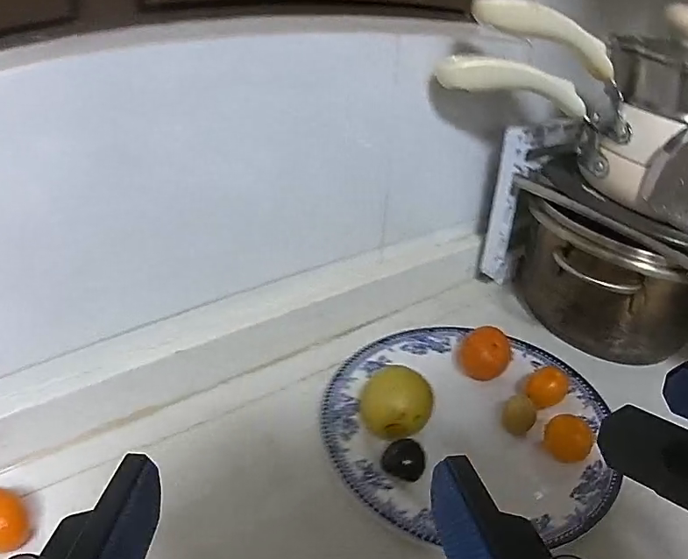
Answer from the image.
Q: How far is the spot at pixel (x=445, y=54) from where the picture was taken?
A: Looks like 404 millimetres.
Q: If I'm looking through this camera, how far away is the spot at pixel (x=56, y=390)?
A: It's about 298 millimetres away.
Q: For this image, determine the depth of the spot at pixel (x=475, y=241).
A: It's roughly 520 millimetres from the lens.
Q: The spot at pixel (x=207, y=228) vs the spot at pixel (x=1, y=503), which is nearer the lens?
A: It's the spot at pixel (x=1, y=503).
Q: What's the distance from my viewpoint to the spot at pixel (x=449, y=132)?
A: The depth is 447 millimetres.
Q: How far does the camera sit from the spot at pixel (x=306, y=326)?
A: Roughly 412 millimetres from the viewpoint.
